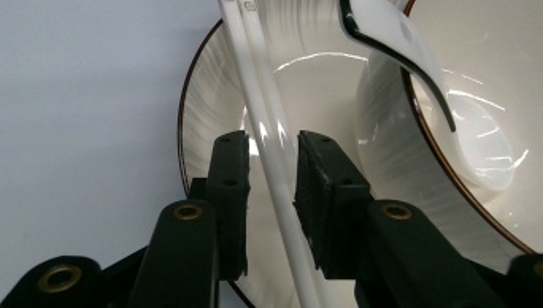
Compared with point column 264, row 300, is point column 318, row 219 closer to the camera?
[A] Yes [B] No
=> [A] Yes
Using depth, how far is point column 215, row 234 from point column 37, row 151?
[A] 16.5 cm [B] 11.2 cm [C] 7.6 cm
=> [B] 11.2 cm
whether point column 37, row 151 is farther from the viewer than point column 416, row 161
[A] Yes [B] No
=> [A] Yes
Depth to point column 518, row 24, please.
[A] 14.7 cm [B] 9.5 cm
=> [A] 14.7 cm
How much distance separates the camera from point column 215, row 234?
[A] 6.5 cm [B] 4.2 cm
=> [A] 6.5 cm
